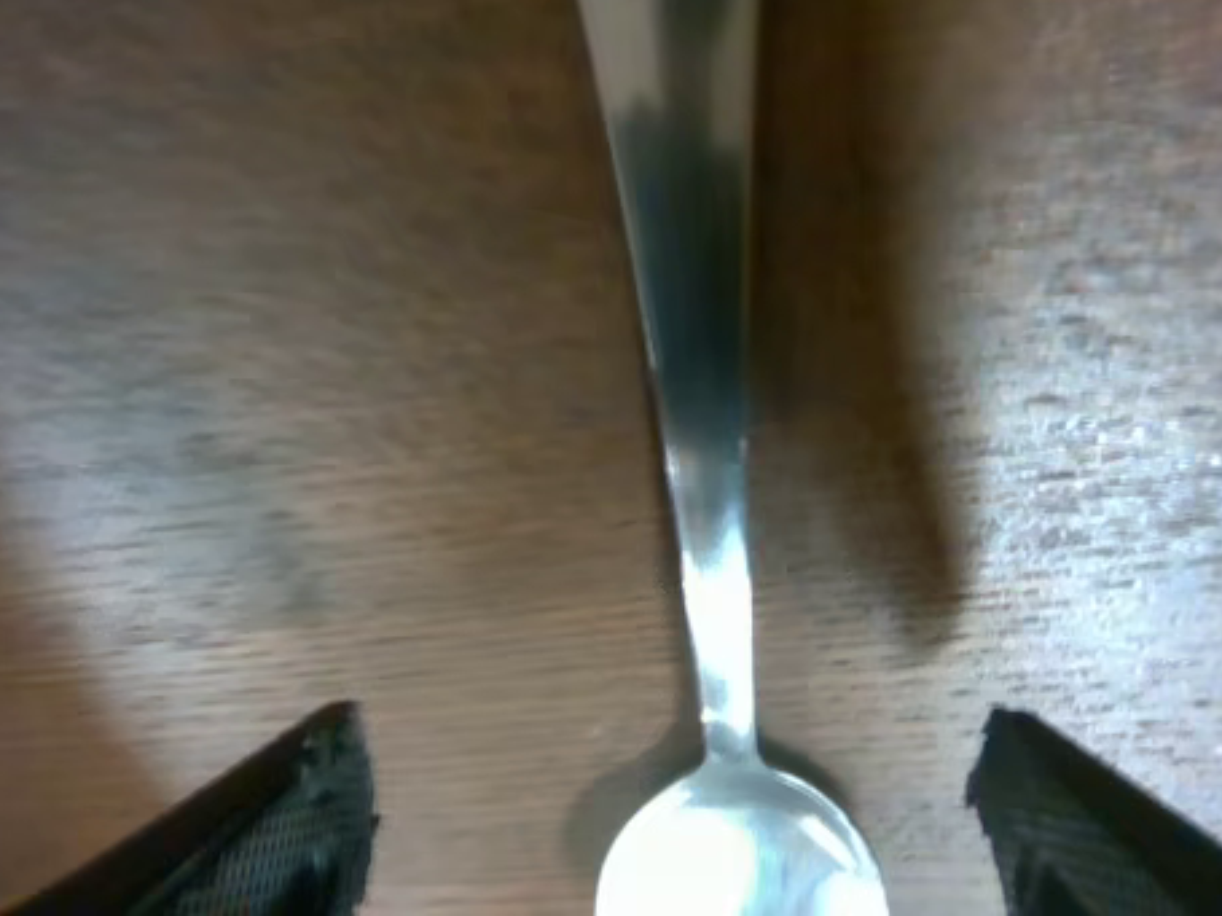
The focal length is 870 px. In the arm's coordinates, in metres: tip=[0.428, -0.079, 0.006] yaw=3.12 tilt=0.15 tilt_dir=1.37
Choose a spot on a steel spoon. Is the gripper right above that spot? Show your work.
Steel spoon: pixel (742, 847)
Where the gripper would land: (673, 654)
Error right in the image ≈ 0.009 m
Error up in the image ≈ -0.027 m
Image right, in the arm's axes = (cos(yaw), sin(yaw)) = (cos(3.12), sin(3.12)) = (-1.000, 0.022)
Image up, in the arm's axes = (-sin(yaw), cos(yaw)) = (-0.022, -1.000)
Move = error right × image right + error up × image up = 0.009 × (-1.000, 0.022) + (-0.027) × (-0.022, -1.000) = (-0.008, 0.027) m
New position = tip + move = (0.428, -0.079) + (-0.008, 0.027) = (0.420, -0.052) m
Length of the move = √((-0.008)² + 0.027²) = 0.028 m
Lined up (within 0.02 m)? 0.028 ≥ 0.02, so no
